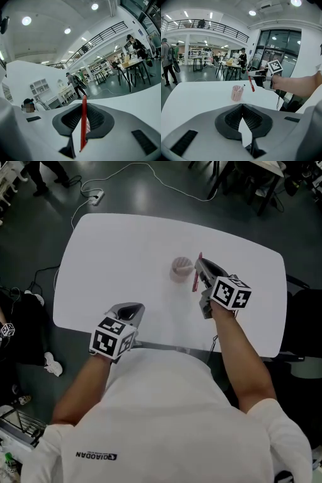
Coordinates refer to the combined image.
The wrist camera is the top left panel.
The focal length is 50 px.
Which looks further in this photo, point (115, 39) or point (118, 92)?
point (115, 39)

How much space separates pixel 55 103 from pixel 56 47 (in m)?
6.360

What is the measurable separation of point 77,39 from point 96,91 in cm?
589.7

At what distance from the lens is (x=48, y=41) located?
3.804m

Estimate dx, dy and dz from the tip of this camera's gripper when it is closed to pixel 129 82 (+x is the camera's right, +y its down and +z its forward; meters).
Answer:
(1.303, 0.012, 0.810)

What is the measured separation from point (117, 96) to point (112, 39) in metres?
4.263

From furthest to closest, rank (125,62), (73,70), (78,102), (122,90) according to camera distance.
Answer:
(73,70)
(122,90)
(125,62)
(78,102)

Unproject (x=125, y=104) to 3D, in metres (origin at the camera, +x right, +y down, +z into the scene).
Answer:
(0.292, 0.166, 0.218)

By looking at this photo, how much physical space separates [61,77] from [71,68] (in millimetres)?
2291

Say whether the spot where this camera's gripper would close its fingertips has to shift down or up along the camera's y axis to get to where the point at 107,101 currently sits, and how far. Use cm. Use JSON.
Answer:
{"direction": "down", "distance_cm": 13.3}

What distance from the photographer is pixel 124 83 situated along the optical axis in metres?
1.465

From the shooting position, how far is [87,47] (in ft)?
13.968

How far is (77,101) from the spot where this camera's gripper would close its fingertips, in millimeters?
620

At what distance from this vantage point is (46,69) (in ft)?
9.025

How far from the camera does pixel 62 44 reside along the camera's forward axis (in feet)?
16.137

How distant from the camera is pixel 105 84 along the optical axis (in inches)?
97.68

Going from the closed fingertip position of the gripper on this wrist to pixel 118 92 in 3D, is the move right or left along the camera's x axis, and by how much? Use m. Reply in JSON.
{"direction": "right", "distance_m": 1.256}

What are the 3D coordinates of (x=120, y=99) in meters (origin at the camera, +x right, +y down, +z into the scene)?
(0.305, 0.153, 0.280)

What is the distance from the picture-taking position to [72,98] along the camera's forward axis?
10.131 ft

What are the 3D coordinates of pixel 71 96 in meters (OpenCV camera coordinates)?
(-0.703, 1.188, 3.471)

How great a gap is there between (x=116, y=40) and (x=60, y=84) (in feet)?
18.915

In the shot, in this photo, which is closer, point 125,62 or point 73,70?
point 125,62

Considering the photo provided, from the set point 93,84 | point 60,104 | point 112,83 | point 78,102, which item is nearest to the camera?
point 78,102

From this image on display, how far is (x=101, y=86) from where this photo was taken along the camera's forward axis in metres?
2.547

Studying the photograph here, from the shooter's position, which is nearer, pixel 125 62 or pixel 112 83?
pixel 125 62

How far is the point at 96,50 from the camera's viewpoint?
3.648 meters

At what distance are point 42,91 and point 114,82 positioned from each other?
3.724 metres
